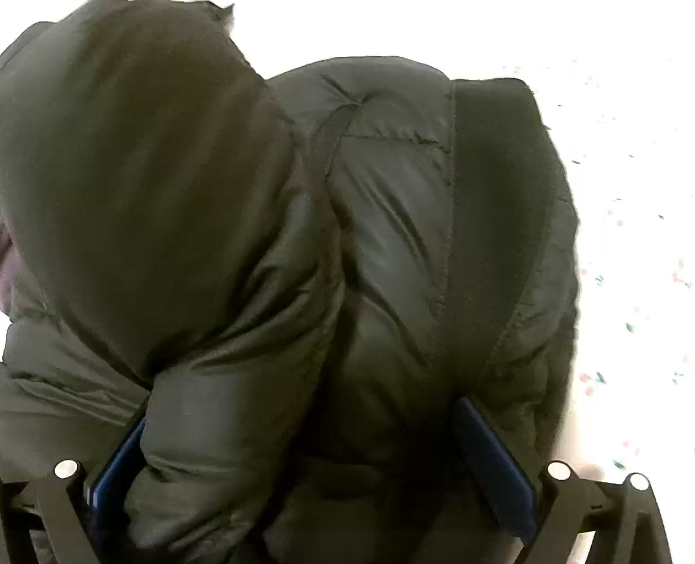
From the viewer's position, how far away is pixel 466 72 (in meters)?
0.282

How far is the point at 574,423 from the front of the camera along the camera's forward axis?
120mm

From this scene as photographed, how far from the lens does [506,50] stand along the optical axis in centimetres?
27.0

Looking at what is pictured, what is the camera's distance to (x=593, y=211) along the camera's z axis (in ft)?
0.525

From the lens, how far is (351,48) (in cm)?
43.2

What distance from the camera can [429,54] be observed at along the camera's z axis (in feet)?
1.090

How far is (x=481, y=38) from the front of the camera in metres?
0.305

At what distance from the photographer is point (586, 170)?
17.3 centimetres

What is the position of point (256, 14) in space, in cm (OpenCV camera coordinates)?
(-16.3, -55.5, 52.0)

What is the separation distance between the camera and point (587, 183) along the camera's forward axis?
169 millimetres

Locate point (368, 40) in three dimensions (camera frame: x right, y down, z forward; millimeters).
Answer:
(42, -363, 418)
